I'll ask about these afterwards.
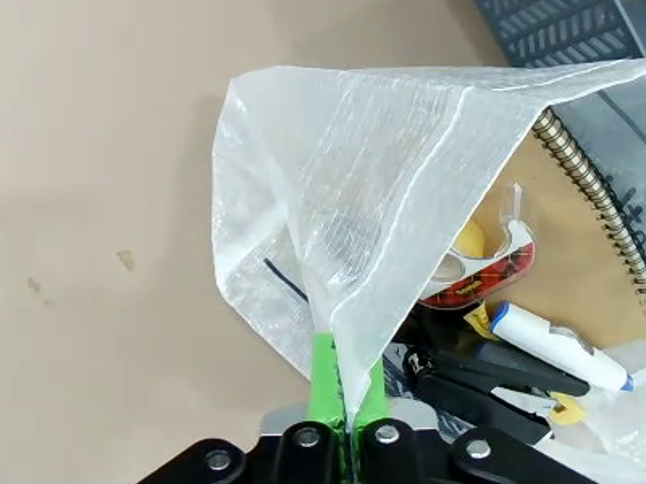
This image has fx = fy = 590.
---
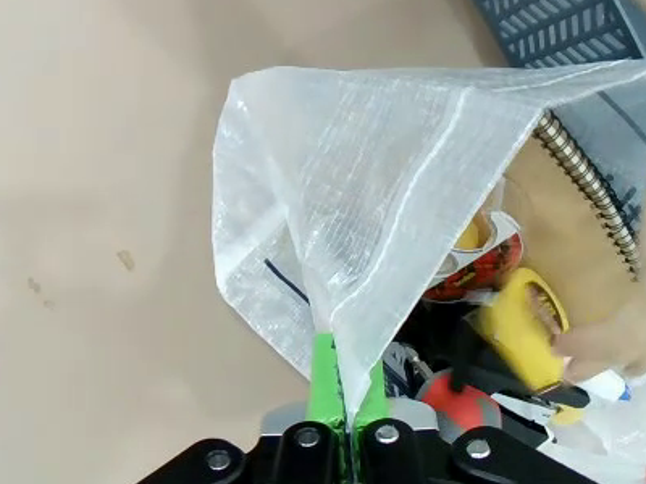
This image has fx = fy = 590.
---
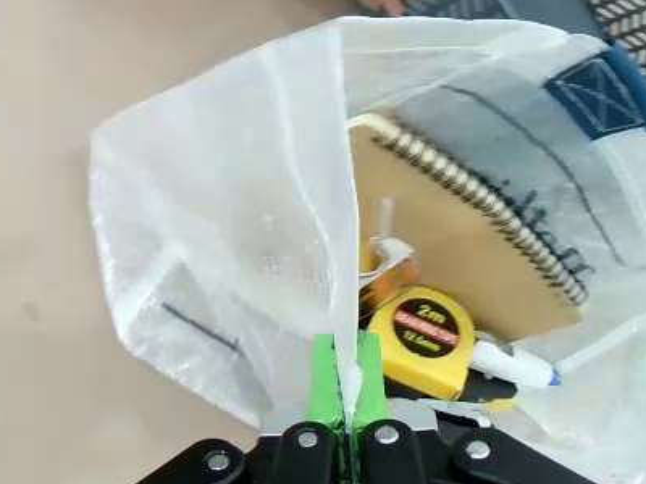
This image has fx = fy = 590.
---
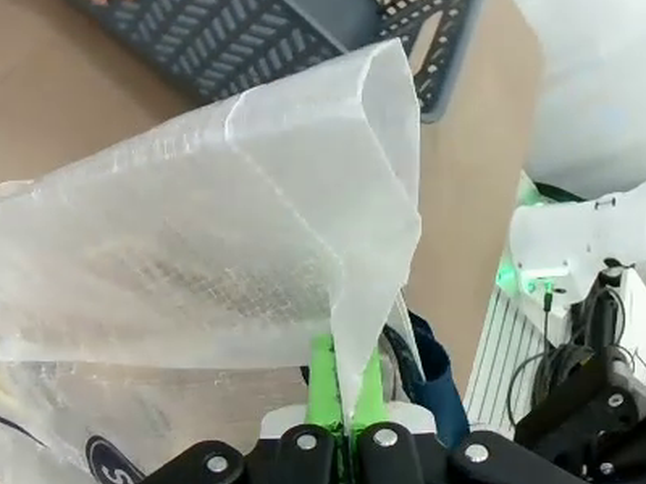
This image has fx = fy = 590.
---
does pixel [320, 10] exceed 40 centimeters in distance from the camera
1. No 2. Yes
2. Yes

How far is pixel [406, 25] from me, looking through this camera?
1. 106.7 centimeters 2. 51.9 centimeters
2. 51.9 centimeters

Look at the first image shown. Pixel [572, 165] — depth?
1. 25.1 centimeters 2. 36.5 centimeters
1. 25.1 centimeters

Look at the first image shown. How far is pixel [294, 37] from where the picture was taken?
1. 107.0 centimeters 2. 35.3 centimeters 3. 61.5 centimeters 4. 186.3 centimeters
2. 35.3 centimeters

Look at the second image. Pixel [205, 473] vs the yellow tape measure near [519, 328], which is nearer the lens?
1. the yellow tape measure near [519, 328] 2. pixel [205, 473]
2. pixel [205, 473]

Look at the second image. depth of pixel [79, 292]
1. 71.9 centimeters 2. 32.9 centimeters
2. 32.9 centimeters

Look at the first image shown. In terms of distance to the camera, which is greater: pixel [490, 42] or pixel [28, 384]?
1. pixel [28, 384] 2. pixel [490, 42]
2. pixel [490, 42]

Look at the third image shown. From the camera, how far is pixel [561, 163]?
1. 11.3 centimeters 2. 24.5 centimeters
2. 24.5 centimeters

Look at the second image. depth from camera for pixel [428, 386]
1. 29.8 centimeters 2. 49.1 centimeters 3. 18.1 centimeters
1. 29.8 centimeters

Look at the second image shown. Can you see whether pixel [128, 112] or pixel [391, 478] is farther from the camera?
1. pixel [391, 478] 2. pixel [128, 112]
2. pixel [128, 112]

